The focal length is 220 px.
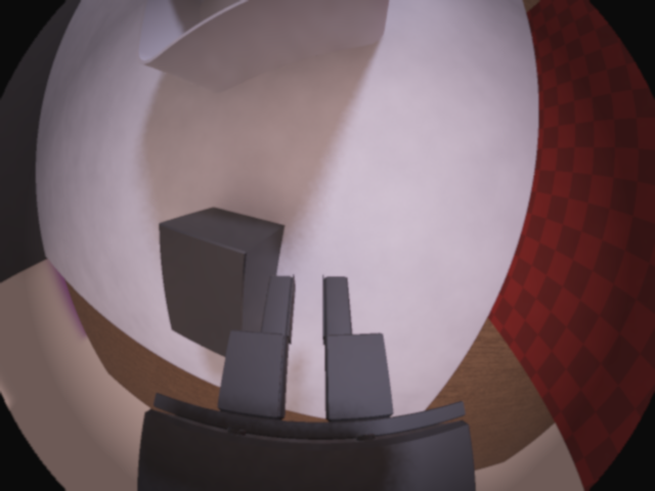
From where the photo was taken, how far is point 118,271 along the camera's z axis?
192mm

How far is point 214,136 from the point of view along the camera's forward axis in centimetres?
13.1

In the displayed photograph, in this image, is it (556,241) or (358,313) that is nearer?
(358,313)

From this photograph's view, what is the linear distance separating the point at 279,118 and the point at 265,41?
0.169 ft

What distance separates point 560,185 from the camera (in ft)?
0.883

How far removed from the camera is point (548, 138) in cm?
29.0

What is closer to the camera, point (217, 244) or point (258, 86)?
point (217, 244)

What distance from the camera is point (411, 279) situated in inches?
5.62

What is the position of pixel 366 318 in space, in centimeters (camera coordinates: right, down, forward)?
(2.9, 5.4, 15.7)

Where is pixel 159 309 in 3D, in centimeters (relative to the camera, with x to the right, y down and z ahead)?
(-18.9, 7.2, 19.3)

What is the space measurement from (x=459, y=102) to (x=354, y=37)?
0.076 m

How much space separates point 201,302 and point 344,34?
0.170 meters

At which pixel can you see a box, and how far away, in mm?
[217,273], 97 mm

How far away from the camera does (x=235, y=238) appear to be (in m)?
0.102

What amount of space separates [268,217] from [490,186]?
0.494 feet

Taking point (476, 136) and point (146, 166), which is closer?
point (476, 136)

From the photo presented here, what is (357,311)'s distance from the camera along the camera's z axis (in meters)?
0.156

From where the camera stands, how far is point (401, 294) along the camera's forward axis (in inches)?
5.79
